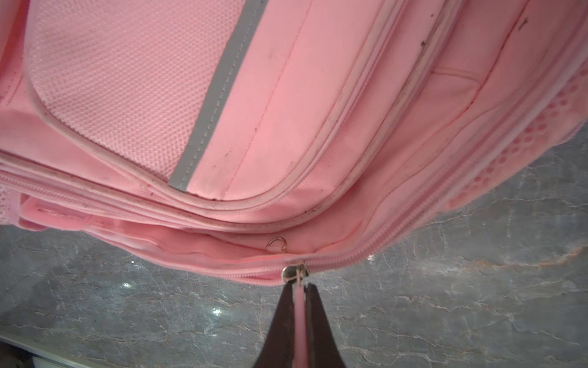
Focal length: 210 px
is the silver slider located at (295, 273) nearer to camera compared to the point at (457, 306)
yes
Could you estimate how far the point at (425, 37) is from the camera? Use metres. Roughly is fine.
0.10 metres
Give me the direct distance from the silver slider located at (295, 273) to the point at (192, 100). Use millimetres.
91 millimetres
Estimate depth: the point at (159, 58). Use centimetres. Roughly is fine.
10 centimetres
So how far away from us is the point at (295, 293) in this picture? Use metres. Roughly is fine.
0.09 metres
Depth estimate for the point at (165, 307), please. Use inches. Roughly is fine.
9 inches
